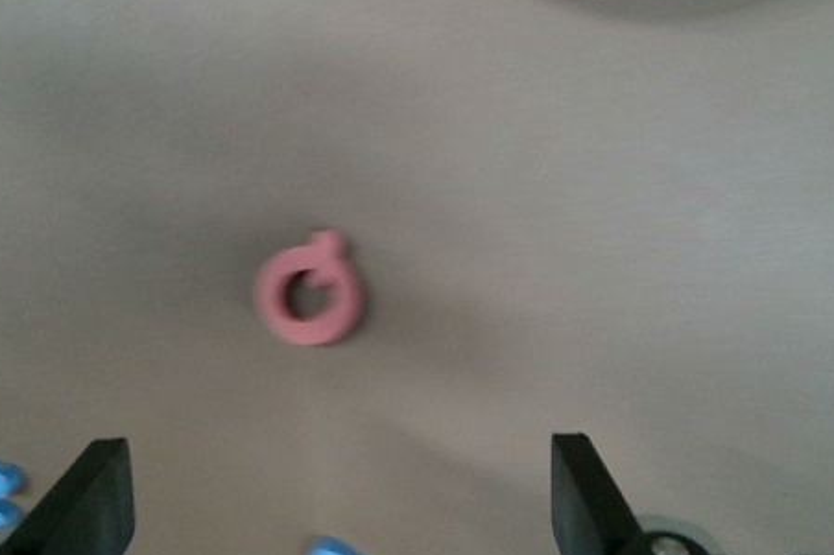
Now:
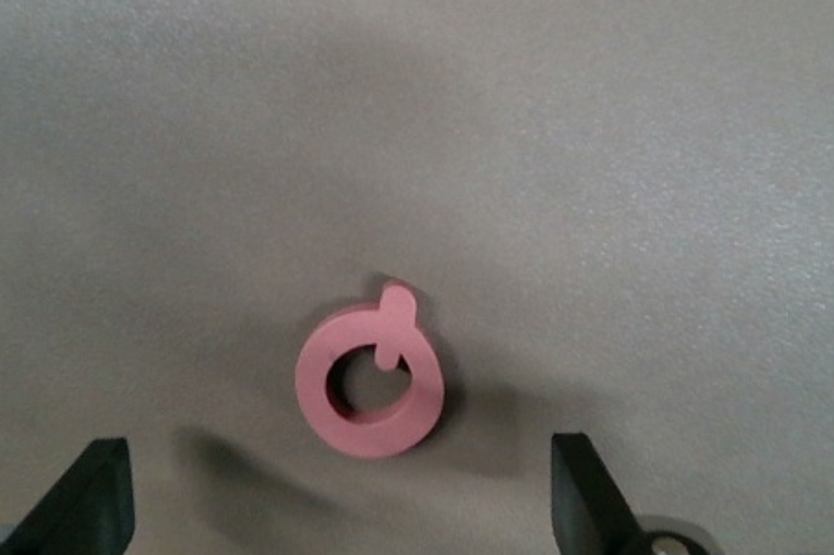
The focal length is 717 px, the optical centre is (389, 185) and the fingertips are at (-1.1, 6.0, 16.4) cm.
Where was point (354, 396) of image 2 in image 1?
[297, 302]
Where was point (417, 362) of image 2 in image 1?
[343, 282]
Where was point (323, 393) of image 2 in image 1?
[271, 299]
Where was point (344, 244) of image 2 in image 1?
[315, 193]
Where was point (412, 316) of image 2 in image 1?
[342, 253]
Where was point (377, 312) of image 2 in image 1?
[316, 248]
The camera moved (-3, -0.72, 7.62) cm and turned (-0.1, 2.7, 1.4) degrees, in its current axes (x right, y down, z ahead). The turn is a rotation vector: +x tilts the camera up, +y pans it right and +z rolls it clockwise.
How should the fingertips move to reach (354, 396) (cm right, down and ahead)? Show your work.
In image 1: (297, 302)
Lens distortion: small
Corrected for the turn = (297, 302) rotated by (0.1, -2.7, -1.4) degrees = (265, 304)
Parallax in y = 304 - 396 = -92 px
Pixels from centre = 304 - 185 = 119 px
Depth = (focal length * move down - pixels from centre * move ahead) / parallax = (717 * (-0.72) - 119 * 7.62) / (-92) = (-516.24 - 906.78) / (-92) = -1423.02 / (-92) = 15.5 cm
Right of the camera = (x - centre x) * depth / focal length = (354 - 389) * 15.5 / 717 = -0.8 cm
Down from the camera = (y - centre y) * depth / focal length = (396 - 185) * 15.5 / 717 = 4.6 cm
Offset = (right, down, depth) - fingertips = (-0.8, 4.6, 15.5) - (-1.1, 6.0, 16.4) = (0.3, -1.4, -0.9) cm
Would closing now pinch that exact spot? maybe
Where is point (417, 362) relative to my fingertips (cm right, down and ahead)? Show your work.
In image 1: (343, 282)
Lens distortion: small
Corrected for the turn = (343, 282) rotated by (0.1, -2.7, -1.4) degrees = (311, 283)
Parallax in x = 311 - 417 = -106 px
Pixels from centre = 311 - 389 = -78 px
Depth = (focal length * move right - pixels from centre * move ahead) / parallax = (717 * (-3) - (-78) * 7.62) / (-106) = (-2151 - (-594.36)) / (-106) = -1556.64 / (-106) = 14.7 cm
Right of the camera = (x - centre x) * depth / focal length = (417 - 389) * 14.7 / 717 = 0.6 cm
Down from the camera = (y - centre y) * depth / focal length = (362 - 185) * 14.7 / 717 = 3.6 cm
Offset = (right, down, depth) - fingertips = (0.6, 3.6, 14.7) - (-1.1, 6.0, 16.4) = (1.7, -2.4, -1.7) cm
Would closing now pinch that exact spot? no
